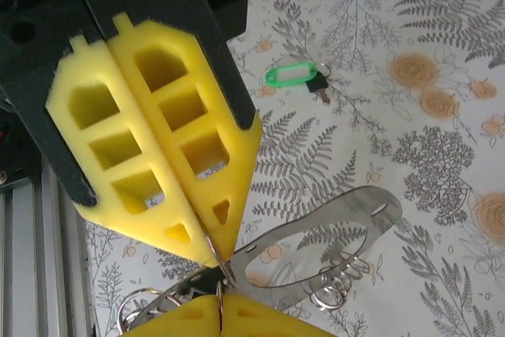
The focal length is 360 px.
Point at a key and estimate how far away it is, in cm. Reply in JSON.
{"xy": [317, 86], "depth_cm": 32.8}
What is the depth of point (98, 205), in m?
0.088
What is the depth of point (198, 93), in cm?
8.8
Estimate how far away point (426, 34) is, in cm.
33.6
